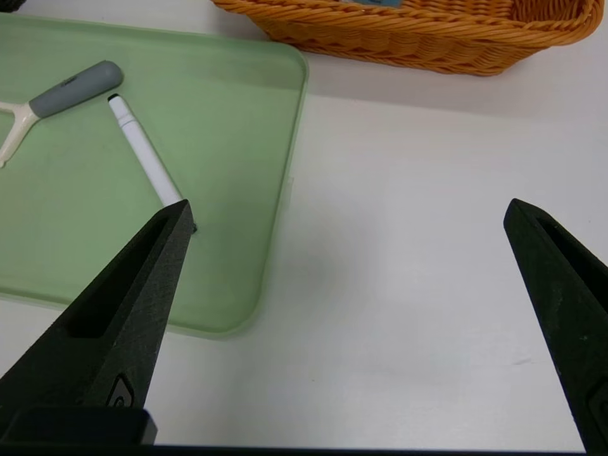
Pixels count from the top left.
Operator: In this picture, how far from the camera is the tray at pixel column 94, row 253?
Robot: about 345 mm
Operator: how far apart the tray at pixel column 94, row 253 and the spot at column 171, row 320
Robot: about 91 mm
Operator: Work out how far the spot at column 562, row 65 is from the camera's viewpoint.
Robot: about 374 mm
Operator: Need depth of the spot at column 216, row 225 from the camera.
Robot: about 345 mm
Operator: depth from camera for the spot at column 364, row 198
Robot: about 345 mm
